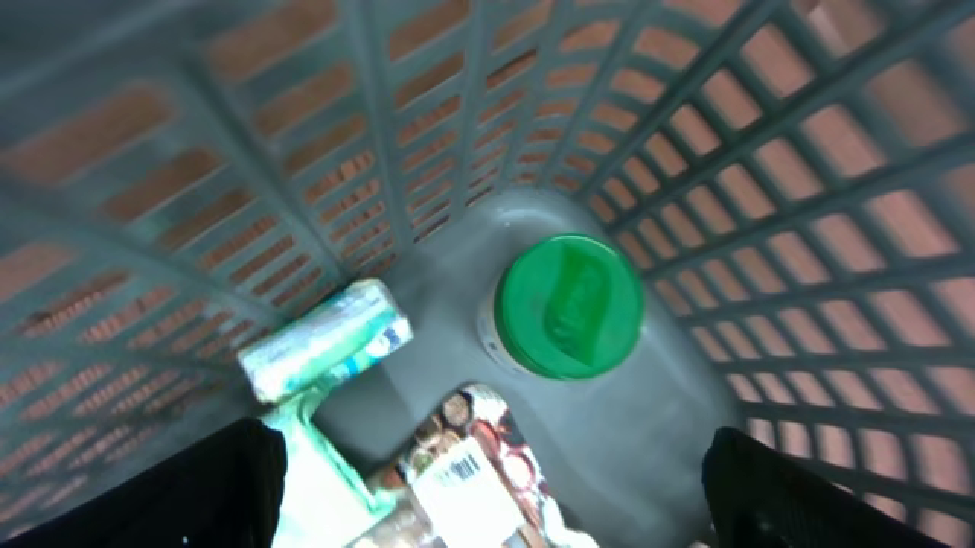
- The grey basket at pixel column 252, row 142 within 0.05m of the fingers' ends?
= no
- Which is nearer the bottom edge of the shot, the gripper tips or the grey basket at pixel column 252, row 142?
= the gripper tips
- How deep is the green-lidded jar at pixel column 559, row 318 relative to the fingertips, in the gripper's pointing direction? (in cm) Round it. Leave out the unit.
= 12
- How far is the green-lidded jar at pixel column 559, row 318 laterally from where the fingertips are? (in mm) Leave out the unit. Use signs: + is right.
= 31
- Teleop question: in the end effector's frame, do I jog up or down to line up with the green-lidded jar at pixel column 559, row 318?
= down
